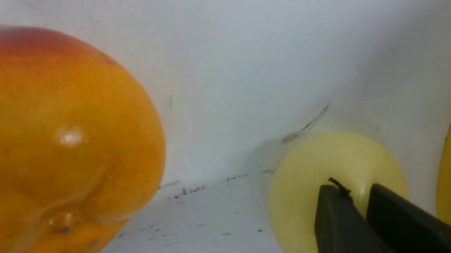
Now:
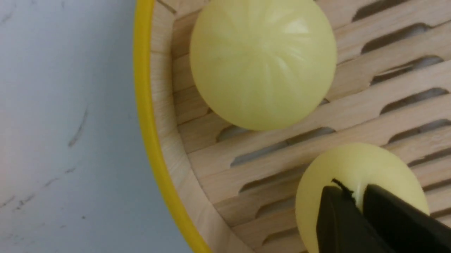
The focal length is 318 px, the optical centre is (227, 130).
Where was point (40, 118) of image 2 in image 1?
[263, 97]
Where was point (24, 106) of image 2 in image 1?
[247, 76]
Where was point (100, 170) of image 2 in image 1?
hidden
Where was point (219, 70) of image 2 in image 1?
out of view
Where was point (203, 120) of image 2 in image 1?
out of view
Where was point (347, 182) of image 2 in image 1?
moved
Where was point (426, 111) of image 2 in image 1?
out of view
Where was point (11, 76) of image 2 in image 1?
[245, 31]
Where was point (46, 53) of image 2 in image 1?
[308, 16]
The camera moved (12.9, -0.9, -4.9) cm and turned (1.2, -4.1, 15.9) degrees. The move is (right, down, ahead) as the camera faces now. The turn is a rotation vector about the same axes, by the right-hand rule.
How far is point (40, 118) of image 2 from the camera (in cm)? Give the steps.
Same point in image 1: (263, 97)
Lens distortion: small
Without the rotation = (263, 97) rotated by (-1.2, 4.1, -15.9) degrees = (276, 92)
Parallax in x = 276 - 40 = 236 px
Pixels from centre = 276 - 227 = 49 px
Depth = (focal length · move right - pixels from centre · move ahead) / parallax = (318 · 12.9 - 49 · (-4.9)) / 236 = (4102.2 - (-240.1)) / 236 = 4342.3 / 236 = 18.4 cm
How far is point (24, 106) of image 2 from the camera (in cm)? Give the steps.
Same point in image 1: (247, 76)
Lens distortion: small
Without the rotation = (247, 76) rotated by (-1.2, 4.1, -15.9) degrees = (255, 76)
Parallax in x = 255 - 24 = 231 px
Pixels from centre = 255 - 227 = 28 px
Depth = (focal length · move right - pixels from centre · move ahead) / parallax = (318 · 12.9 - 28 · (-4.9)) / 231 = (4102.2 - (-137.2)) / 231 = 4239.4 / 231 = 18.4 cm
